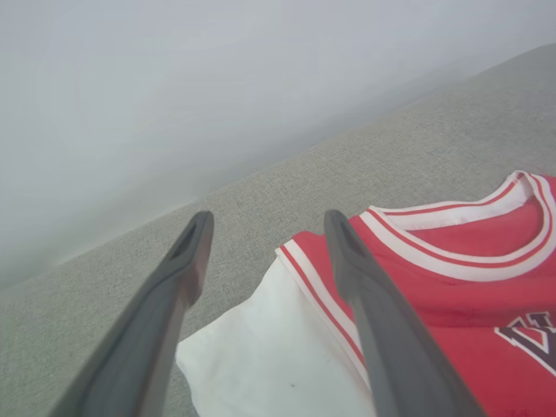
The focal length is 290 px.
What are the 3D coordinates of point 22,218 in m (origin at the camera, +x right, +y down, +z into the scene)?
(-0.363, 0.015, 0.393)

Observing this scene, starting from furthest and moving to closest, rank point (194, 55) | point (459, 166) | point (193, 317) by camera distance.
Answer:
point (194, 55)
point (459, 166)
point (193, 317)

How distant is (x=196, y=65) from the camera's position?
1.109 ft

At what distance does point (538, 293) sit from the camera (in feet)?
0.620

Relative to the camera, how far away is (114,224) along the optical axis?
0.460 metres

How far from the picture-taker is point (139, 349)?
6.1 cm

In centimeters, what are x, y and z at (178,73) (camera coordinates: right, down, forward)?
(-12.1, -16.4, 33.7)

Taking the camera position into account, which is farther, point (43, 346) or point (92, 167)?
point (92, 167)

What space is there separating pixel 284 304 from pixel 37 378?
19.1 cm

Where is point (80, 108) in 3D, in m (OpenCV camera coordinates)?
(-0.231, -0.117, 0.322)

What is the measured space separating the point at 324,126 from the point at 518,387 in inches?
16.43

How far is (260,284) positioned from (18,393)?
194 millimetres

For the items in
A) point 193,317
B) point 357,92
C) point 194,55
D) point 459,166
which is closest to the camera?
point 193,317

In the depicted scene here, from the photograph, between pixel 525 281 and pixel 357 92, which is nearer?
pixel 525 281

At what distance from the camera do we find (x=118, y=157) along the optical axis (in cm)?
38.4

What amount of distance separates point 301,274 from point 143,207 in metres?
0.336

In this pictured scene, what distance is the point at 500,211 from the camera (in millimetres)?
235

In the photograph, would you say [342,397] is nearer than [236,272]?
Yes

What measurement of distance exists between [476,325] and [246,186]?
0.766 ft

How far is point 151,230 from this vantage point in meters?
0.291

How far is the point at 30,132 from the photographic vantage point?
0.319 metres

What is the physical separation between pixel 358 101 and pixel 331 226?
441 millimetres

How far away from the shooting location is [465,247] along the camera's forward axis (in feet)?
0.723
